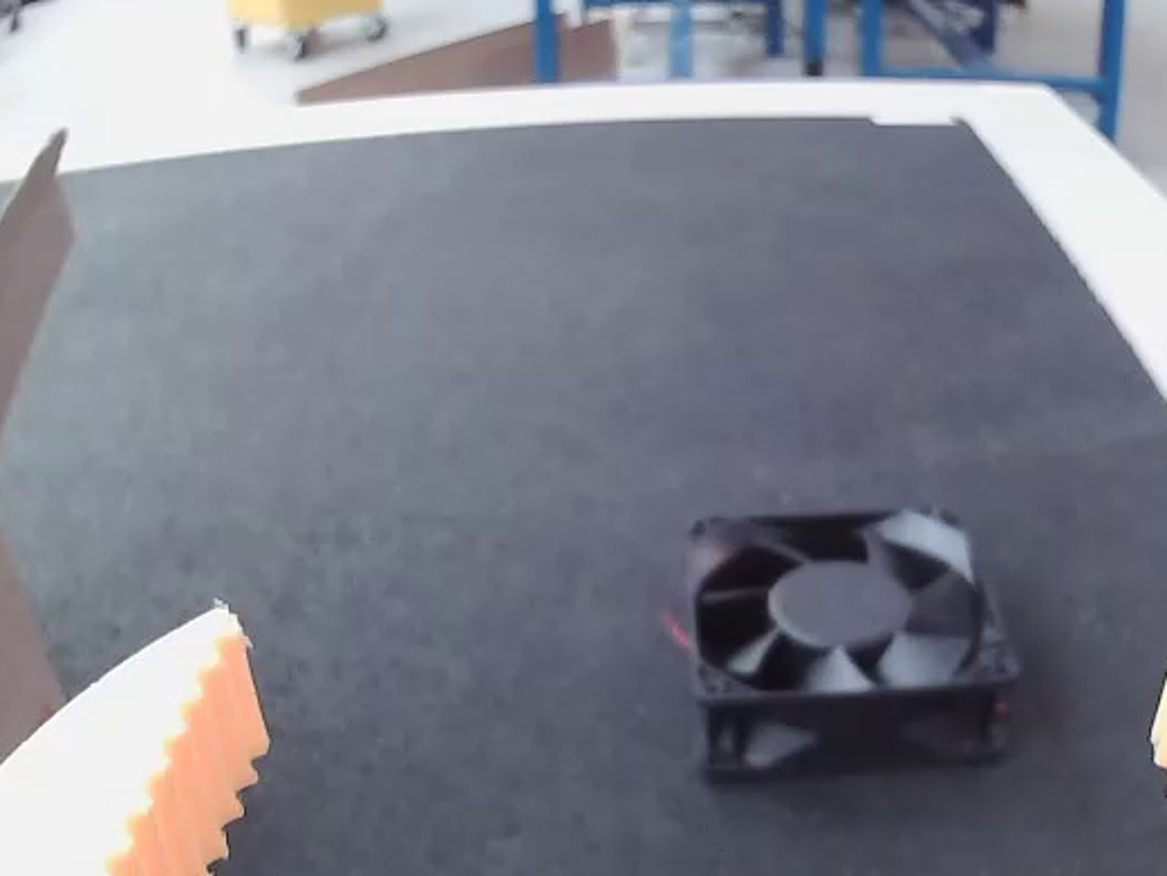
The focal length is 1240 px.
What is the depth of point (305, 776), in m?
0.350
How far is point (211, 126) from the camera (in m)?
1.036
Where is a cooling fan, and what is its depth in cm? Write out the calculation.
Location: (847, 635)
Endpoints: (694, 649), (1002, 629)
Apparent size = sqrt((1002 - 694)**2 + (649 - 629)**2) = 309 px
Actual size ~ 9.2 cm
Distance = focal length * actual size / apparent size = 1240 * 9.2 / 309 = 36.9 cm
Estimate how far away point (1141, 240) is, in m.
0.754
